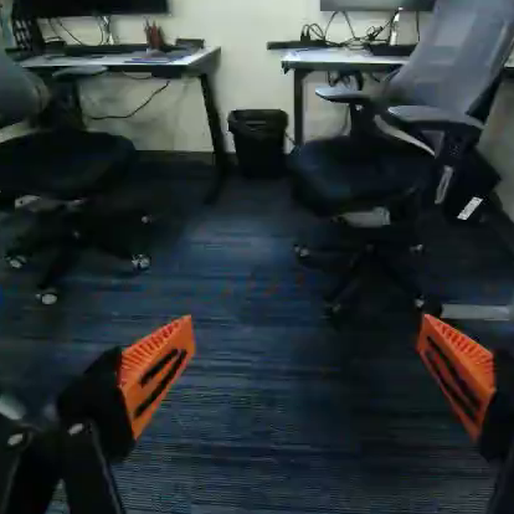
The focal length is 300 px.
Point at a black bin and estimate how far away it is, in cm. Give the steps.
Location: (260, 140)
Endpoints: (257, 109), (257, 176)
Size in pixels = 176 - 109 = 67 px
True size: about 42.7 cm
Depth = focal length * true size / size in pixels = 300 * 42.7 / 67 = 191.2 cm
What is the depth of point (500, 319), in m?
1.111
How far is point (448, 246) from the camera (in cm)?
157.0
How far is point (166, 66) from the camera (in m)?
1.339
